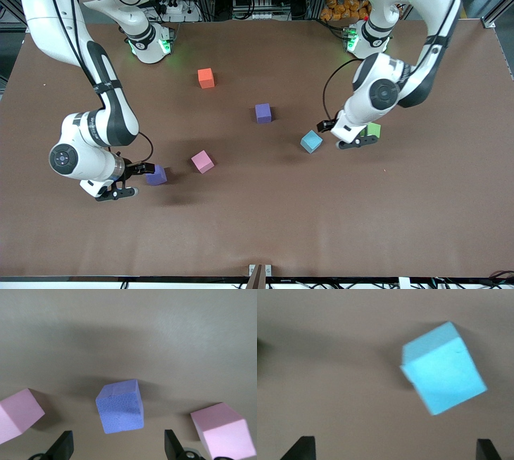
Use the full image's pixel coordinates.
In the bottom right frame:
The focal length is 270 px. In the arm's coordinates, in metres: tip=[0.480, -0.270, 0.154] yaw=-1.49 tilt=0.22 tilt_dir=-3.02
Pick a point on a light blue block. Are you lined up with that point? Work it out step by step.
Light blue block: pixel (442, 369)
Going straight down, the gripper lands at: (402, 361)
Offset right in the image ≈ 0.038 m
Offset up in the image ≈ 0.015 m (as if seen from straight overhead; perspective puts the point's pixel below the landing spot)
Image right, in the arm's axes = (cos(yaw), sin(yaw)) = (cos(-1.49), sin(-1.49)) = (0.081, -0.997)
Image up, in the arm's axes = (-sin(yaw), cos(yaw)) = (0.997, 0.081)
Move = offset right * image right + offset up * image up = 0.038 * (0.081, -0.997) + 0.015 * (0.997, 0.081) = (0.018, -0.037) m
New position = tip + move = (0.480, -0.270) + (0.018, -0.037) = (0.498, -0.307) m
Length of the move = sqrt(0.018^2 + (-0.037)^2) = 0.041 m
Lined up (within 0.02 m)? 0.041 >= 0.02, so no
